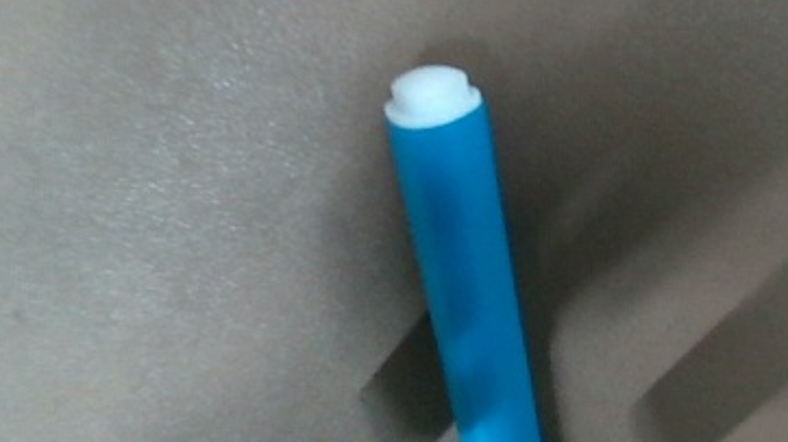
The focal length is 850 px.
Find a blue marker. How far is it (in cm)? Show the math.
Position in the image: (469, 342)
Edges: (445, 379), (530, 362)
Apparent span = √((530 − 445)² + (379 − 362)²) = 87 px
Physical span ≈ 1.5 cm
Depth = focal length × physical span ÷ apparent span = 850 × 1.5 ÷ 87 = 14.7 cm
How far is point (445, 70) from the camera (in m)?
0.124
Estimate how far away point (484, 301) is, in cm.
13.5
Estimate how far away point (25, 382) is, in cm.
17.2
